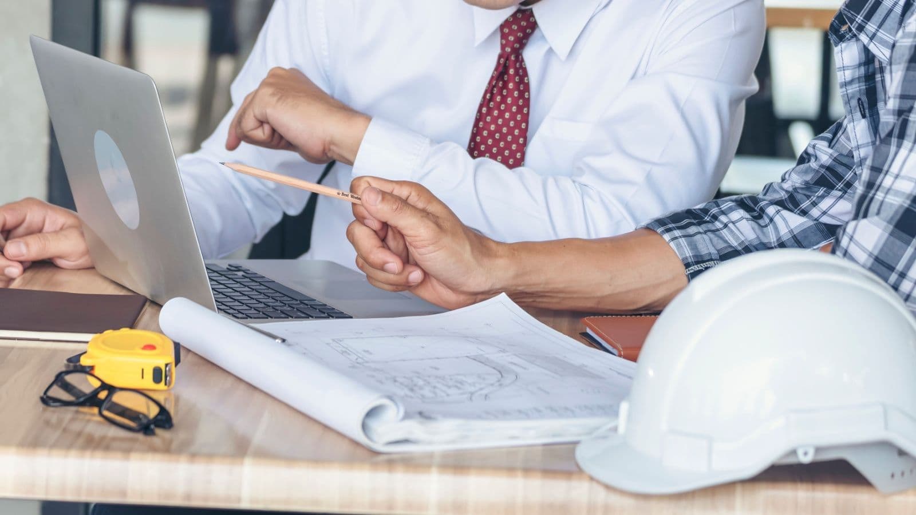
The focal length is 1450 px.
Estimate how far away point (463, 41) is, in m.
2.246
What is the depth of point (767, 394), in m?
1.140
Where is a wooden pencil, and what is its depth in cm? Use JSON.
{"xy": [295, 182], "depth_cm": 156.2}
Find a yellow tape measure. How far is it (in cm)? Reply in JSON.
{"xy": [132, 359], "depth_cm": 128.9}
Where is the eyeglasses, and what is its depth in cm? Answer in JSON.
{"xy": [107, 401], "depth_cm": 124.9}
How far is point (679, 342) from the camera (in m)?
1.160
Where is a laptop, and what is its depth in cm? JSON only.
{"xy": [160, 208], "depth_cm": 149.2}
